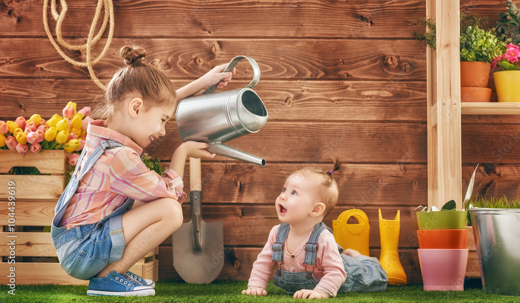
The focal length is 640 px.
- Which one is more in the foreground, the metal watering can at [223, 116] or the garden shovel?
- the metal watering can
- how wide would u say the blue sneaker at [117, 286] is
- approximately 6 cm
- Before I go further, how long is the blue sneaker at [117, 286]?
- approximately 18 cm
- What would you say the width of the pink flower pot at [443, 268] is?
- approximately 13 cm
- Can you tell me whether the yellow rubber boot or the blue sneaker at [117, 286] is closer to the camera?
- the blue sneaker
- Width across the garden shovel, please.
- approximately 17 cm
- Could you tell me how long the green flower pot at [442, 220] is in the real world?
- approximately 14 cm
